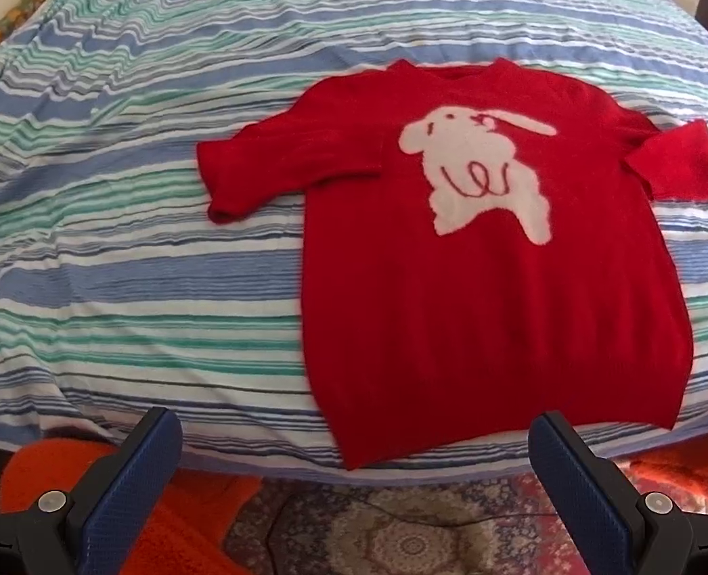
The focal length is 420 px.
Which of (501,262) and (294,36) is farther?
(294,36)

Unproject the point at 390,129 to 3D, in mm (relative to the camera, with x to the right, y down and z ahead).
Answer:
(41, -175, 438)

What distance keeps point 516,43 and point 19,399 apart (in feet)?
2.634

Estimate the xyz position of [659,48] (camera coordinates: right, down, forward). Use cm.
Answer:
(59.1, -46.6, 54.7)

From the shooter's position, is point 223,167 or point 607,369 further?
point 223,167

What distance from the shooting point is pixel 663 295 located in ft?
0.957

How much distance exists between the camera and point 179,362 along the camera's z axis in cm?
31.3

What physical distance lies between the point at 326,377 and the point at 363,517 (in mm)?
484

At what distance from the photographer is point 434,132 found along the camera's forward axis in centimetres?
42.8

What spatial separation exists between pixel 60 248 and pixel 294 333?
322mm

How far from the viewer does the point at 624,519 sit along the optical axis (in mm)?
59

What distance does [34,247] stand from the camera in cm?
41.5

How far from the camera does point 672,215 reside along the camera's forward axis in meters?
0.345

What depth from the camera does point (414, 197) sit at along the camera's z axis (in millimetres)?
379

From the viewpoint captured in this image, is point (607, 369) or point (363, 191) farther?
point (363, 191)

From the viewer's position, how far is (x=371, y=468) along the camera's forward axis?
0.293 m

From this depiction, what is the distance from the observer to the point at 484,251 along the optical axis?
0.337 meters

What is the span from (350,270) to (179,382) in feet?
0.546

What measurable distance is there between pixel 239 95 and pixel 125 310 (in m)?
0.339

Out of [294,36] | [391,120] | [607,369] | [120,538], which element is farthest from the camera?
[294,36]

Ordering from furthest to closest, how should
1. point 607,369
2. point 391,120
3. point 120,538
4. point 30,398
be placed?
point 391,120
point 30,398
point 607,369
point 120,538

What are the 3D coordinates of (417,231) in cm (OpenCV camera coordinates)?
(5.5, -4.8, 35.8)

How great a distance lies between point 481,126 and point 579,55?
0.295 metres
